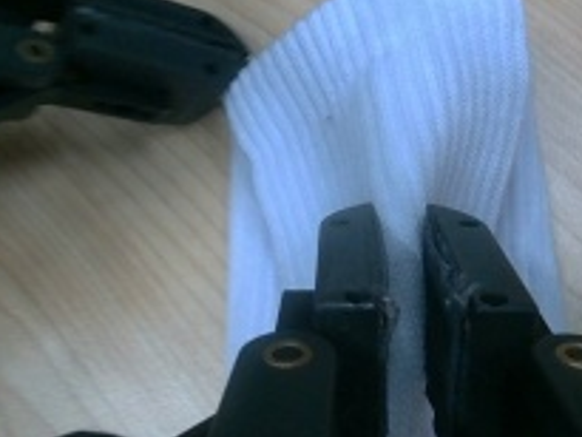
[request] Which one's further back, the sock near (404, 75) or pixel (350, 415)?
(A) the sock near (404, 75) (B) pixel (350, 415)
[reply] A
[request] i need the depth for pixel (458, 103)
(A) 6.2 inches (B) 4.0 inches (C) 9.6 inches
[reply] B
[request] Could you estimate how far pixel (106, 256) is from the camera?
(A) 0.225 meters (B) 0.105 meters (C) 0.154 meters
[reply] C
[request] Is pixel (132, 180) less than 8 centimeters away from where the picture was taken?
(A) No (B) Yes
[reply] A
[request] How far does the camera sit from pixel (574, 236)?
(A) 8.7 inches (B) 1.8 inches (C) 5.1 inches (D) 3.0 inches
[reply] C
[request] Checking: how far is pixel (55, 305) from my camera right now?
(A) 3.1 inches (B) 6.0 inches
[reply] B
